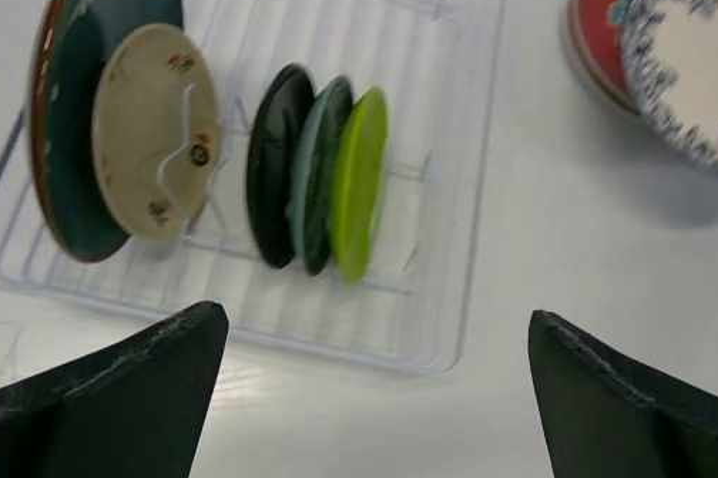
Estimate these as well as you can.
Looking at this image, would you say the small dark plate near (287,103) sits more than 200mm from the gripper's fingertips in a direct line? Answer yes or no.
Yes

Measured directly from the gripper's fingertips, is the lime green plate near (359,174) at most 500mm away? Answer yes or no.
Yes

